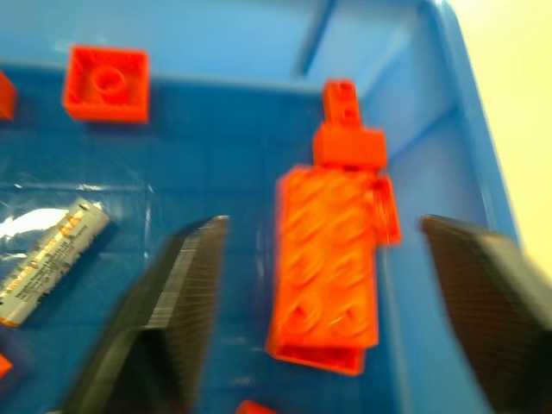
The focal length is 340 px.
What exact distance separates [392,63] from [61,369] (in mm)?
189

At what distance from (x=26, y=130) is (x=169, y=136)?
6.2 cm

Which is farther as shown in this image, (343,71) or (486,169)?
(343,71)

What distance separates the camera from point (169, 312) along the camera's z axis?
6.1cm

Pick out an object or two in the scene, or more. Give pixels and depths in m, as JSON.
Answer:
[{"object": "long orange brick", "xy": [327, 268], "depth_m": 0.129}]

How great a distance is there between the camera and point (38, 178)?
14.6cm

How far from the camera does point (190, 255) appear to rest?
7.3 centimetres

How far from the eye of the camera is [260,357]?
0.450ft

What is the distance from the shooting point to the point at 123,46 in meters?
0.15

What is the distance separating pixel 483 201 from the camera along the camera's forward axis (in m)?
0.11

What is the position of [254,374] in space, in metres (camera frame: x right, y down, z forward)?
(-0.007, 0.067, 0.135)

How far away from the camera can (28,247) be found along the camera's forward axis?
13.7 centimetres

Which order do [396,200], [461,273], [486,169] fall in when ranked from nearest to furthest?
1. [461,273]
2. [486,169]
3. [396,200]

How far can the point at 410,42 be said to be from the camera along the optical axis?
0.15 m

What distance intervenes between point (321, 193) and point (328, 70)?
7.1 centimetres

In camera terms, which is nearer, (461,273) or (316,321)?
(461,273)

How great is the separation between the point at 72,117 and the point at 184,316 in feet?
0.43

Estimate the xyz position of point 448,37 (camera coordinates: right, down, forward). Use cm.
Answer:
(6.8, -6.6, 13.0)
